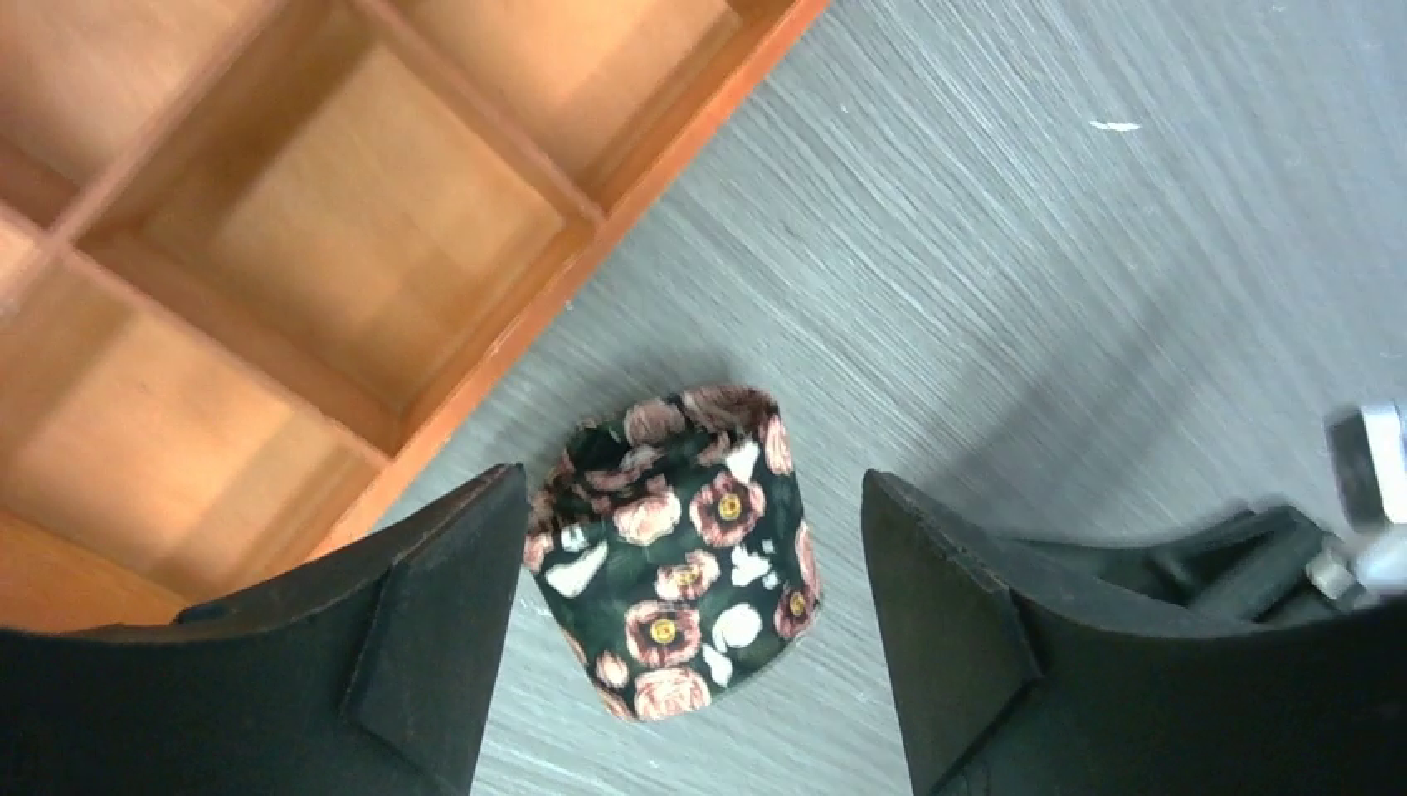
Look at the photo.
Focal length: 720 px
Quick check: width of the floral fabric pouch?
~0.086 m.
